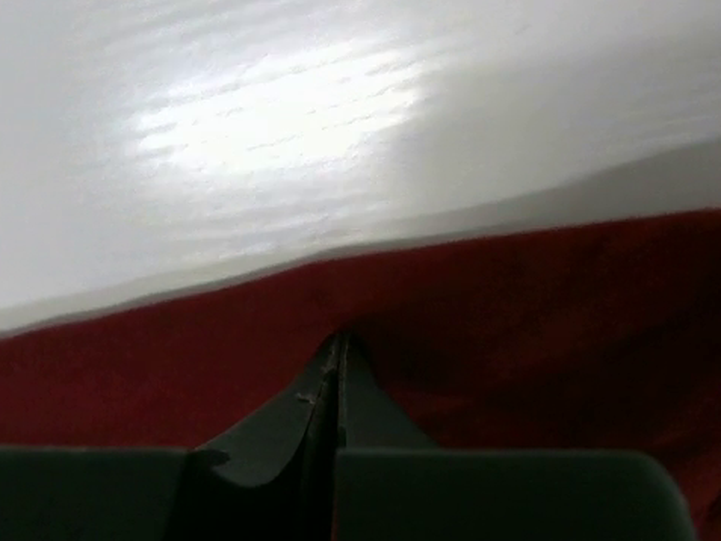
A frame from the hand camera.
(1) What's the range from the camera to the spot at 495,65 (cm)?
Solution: 11.9 cm
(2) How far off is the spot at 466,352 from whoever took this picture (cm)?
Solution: 13.0 cm
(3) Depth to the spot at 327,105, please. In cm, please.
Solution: 13.0 cm
